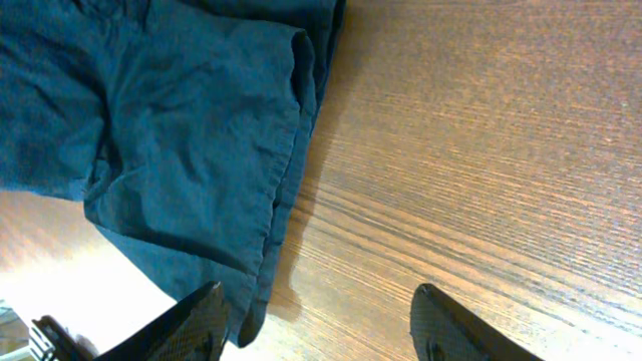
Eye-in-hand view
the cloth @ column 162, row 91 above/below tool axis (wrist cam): up: 1.5 cm
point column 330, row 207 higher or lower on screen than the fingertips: higher
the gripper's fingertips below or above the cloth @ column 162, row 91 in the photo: below
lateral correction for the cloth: left
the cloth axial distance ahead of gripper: 26.5 cm
